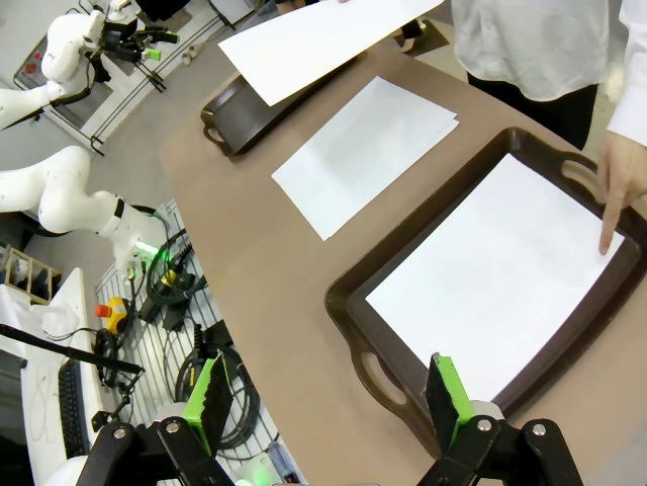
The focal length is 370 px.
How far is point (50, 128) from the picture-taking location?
317.8 cm

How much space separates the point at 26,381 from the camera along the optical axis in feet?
3.415

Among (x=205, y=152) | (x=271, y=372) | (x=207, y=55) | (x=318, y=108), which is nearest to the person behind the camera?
(x=271, y=372)

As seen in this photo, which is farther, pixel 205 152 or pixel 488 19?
pixel 205 152

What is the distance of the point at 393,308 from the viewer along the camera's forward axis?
46.8cm

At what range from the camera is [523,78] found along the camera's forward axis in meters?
0.581

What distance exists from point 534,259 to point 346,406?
0.304 meters

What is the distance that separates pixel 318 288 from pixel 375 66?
49.0 cm

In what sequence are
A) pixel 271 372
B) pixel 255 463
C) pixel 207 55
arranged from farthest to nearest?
pixel 207 55, pixel 255 463, pixel 271 372

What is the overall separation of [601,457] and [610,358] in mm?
116

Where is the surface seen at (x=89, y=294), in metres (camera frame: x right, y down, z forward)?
(-0.825, 0.150, 1.088)

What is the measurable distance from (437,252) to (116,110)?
4386 millimetres

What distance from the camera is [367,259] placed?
0.496 metres

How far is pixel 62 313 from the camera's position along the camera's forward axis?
0.999 metres

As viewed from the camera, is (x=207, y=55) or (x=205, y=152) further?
(x=207, y=55)

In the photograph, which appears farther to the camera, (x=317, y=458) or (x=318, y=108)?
(x=318, y=108)

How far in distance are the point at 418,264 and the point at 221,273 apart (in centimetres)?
35.8

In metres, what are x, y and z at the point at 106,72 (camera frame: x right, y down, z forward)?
(-2.301, -1.882, 3.033)

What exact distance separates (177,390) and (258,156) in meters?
0.558

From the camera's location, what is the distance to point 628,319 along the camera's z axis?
0.323 metres

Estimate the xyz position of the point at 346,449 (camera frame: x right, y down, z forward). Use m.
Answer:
(0.027, 0.252, 0.419)

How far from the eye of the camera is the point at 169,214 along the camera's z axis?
105.7 cm

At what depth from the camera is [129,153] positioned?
320.1 cm
